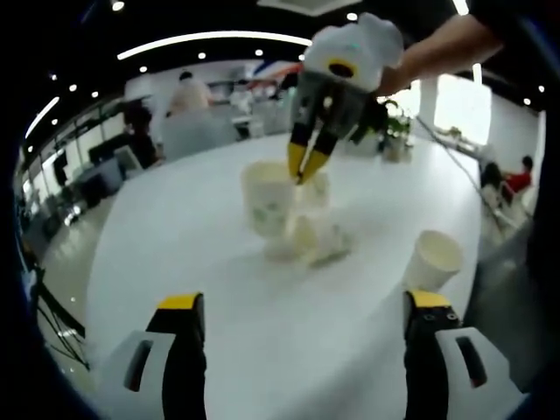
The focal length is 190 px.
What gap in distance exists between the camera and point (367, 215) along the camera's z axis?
1.272 ft

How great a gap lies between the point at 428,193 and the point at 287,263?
0.495m

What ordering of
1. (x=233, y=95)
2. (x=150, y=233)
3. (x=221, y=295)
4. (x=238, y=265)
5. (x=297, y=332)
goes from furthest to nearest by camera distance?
1. (x=233, y=95)
2. (x=150, y=233)
3. (x=238, y=265)
4. (x=221, y=295)
5. (x=297, y=332)

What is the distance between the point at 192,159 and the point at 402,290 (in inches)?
38.76

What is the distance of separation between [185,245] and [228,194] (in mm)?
202

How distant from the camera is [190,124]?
842 mm

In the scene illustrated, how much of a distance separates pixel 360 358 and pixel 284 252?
20.1 cm

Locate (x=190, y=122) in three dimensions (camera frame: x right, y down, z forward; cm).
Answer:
(-62.6, -53.2, 83.7)

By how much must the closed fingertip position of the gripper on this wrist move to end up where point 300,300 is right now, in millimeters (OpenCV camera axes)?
(4, 63, 104)

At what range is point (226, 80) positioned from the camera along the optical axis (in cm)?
357.8

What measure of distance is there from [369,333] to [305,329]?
0.260 ft

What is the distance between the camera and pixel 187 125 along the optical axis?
2.739ft

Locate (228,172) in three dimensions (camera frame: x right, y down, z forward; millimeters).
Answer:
(-247, -147, 609)

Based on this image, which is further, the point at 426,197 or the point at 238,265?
the point at 426,197

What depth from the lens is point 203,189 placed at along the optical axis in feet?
1.666

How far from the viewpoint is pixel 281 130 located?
258.1cm

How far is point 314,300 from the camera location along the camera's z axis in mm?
228

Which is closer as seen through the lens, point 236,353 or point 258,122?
point 236,353

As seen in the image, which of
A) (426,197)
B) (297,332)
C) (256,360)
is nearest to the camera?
(256,360)

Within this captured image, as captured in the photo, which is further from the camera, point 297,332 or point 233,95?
point 233,95

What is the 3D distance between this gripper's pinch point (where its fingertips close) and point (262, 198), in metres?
0.114

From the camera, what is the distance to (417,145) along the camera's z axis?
1.160m

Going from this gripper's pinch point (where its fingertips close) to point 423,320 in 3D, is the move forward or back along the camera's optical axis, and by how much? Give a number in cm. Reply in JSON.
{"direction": "back", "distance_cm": 5.9}

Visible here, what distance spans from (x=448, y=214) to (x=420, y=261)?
33.9 cm

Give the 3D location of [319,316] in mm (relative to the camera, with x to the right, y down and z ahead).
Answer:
(26, 128, 208)

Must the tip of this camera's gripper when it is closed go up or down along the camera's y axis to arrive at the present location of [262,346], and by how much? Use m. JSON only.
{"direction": "down", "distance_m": 0.102}

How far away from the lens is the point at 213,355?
15.4 centimetres
